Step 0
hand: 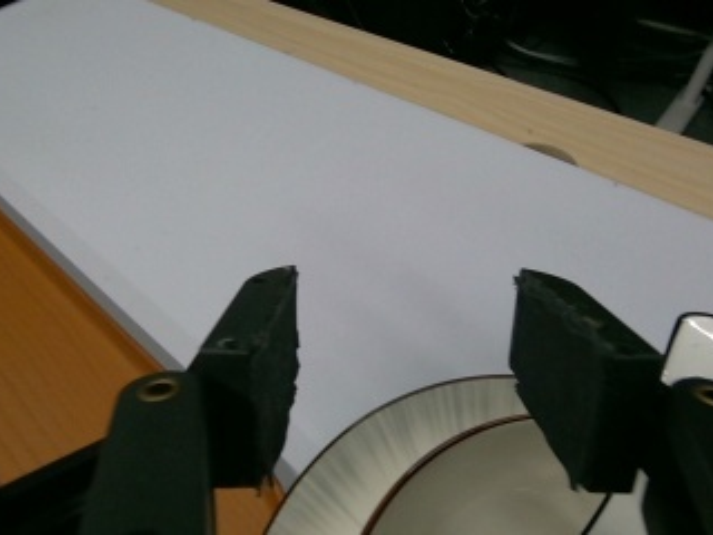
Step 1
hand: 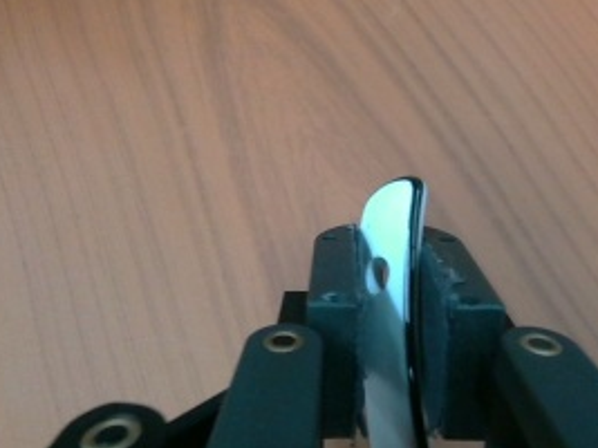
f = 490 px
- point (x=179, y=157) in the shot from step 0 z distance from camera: 330 millimetres
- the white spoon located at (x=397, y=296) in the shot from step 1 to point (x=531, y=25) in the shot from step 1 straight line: 114 millimetres
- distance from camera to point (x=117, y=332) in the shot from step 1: 126 millimetres
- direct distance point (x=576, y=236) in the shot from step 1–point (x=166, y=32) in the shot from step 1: 137 millimetres
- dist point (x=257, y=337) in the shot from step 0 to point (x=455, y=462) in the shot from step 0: 78 millimetres
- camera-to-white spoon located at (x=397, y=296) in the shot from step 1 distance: 81 millimetres
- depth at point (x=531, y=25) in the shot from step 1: 147 millimetres
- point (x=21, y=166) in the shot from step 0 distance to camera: 339 millimetres
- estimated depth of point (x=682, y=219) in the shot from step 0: 261 millimetres
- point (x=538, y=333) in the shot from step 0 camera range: 91 millimetres
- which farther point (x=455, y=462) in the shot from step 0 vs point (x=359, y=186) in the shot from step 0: point (x=359, y=186) in the shot from step 0
